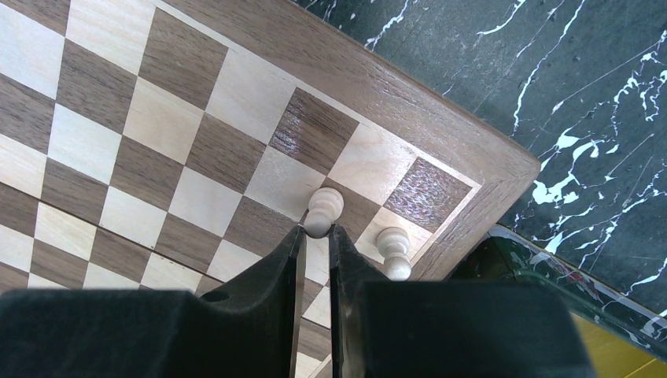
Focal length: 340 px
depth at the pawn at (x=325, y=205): 6.0 inches
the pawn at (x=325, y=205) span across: 0.6 inches
